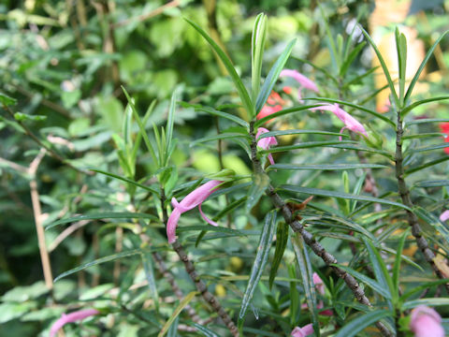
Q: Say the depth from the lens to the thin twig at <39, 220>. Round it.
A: It's about 23in away.
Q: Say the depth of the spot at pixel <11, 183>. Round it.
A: It's about 28in away.
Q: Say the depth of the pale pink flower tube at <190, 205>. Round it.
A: It's about 12in away.
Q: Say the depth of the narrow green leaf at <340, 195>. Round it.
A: It's about 12in away.
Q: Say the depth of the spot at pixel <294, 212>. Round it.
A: It's about 12in away.
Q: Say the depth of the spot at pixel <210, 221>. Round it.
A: It's about 13in away.
